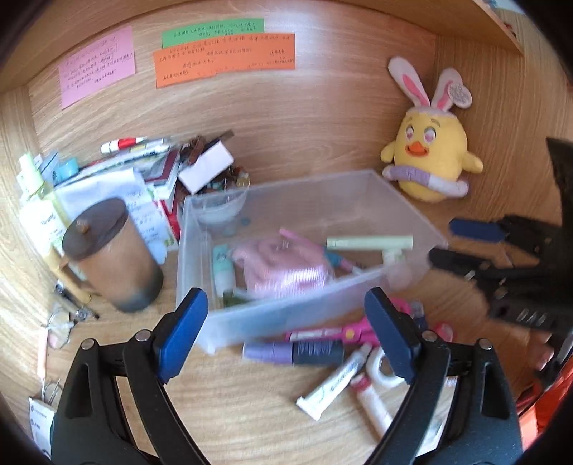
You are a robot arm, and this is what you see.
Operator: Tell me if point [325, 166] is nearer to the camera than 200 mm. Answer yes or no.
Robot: No.
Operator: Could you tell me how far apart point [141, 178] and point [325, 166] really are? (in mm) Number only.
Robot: 318
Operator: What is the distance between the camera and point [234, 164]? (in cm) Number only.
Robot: 34.9
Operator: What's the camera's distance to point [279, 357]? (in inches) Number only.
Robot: 6.6
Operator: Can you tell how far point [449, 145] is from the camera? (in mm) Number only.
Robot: 267
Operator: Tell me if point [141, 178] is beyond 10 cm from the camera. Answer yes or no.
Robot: Yes.
